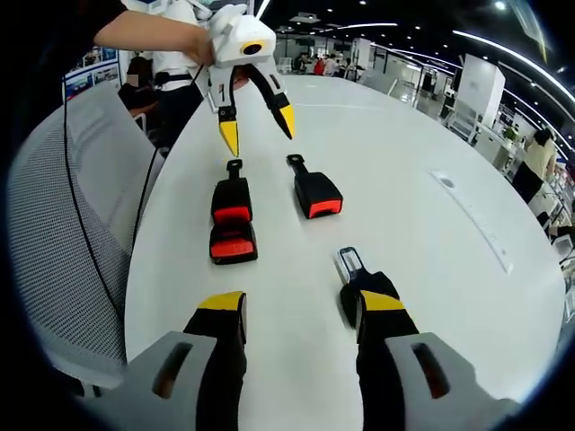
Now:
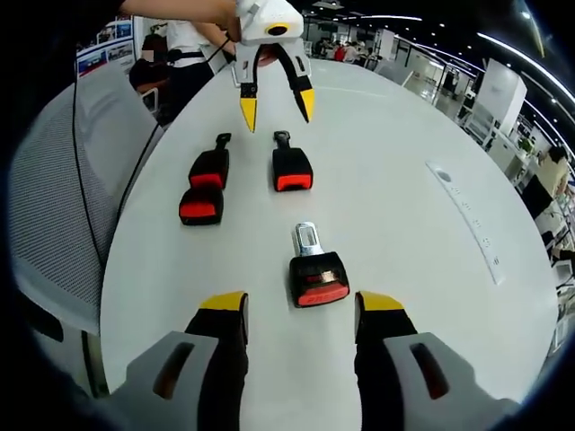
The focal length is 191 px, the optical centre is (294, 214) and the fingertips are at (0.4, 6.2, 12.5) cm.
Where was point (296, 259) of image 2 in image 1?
[347, 287]
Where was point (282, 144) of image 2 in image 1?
[300, 168]
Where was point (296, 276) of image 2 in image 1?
[352, 302]
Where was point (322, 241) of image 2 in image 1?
[366, 264]
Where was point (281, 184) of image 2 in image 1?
[313, 211]
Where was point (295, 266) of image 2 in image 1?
[348, 293]
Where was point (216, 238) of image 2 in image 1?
[255, 274]
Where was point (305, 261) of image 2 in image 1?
[356, 286]
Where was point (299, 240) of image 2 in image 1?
[344, 267]
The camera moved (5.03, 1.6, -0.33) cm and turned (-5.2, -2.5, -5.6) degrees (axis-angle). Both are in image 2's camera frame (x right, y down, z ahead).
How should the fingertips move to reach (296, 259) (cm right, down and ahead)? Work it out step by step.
Same point in image 1: (347, 287)
Lens distortion: too large to triangulate
Estimated depth ~ 17.0 cm
Right of the camera = (x - centre x) * depth / focal length = (296 - 294) * 17.0 / 191 = 0.2 cm
Down from the camera = (y - centre y) * depth / focal length = (259 - 214) * 17.0 / 191 = 4.0 cm
Offset = (right, down, depth) - fingertips = (0.2, 4.0, 17.0) - (0.4, 6.2, 12.5) = (-0.2, -2.2, 4.5) cm
If I closed now, would that point be between the fingertips? no
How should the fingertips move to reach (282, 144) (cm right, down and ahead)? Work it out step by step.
Same point in image 1: (300, 168)
Lens distortion: small
Corrected for the turn = (300, 168) rotated by (5.2, 2.5, 5.6) degrees = (314, 150)
Shift in x = 314 - 282 = 32 px
Pixels from centre = 314 - 294 = 20 px
Depth = (focal length * move right - pixels from centre * move ahead) / shift = (191 * 5.03 - 20 * (-0.33)) / 32 = (960.73 - (-6.6)) / 32 = 967.33 / 32 = 30.2 cm
Right of the camera ~ -2.0 cm
Down from the camera ~ -11.7 cm
Offset = (right, down, depth) - fingertips = (-2.0, -11.7, 30.2) - (0.4, 6.2, 12.5) = (-2.4, -17.9, 17.7) cm
If I closed now, would that point be between the fingertips? no
